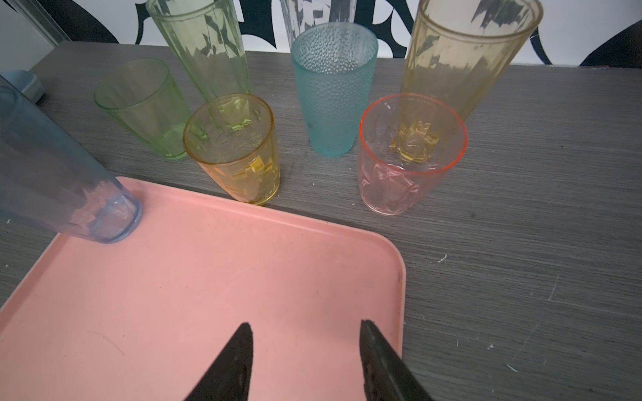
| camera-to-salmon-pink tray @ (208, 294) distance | 9 inches |
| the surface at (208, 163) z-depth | 7 inches |
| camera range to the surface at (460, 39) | 6 inches |
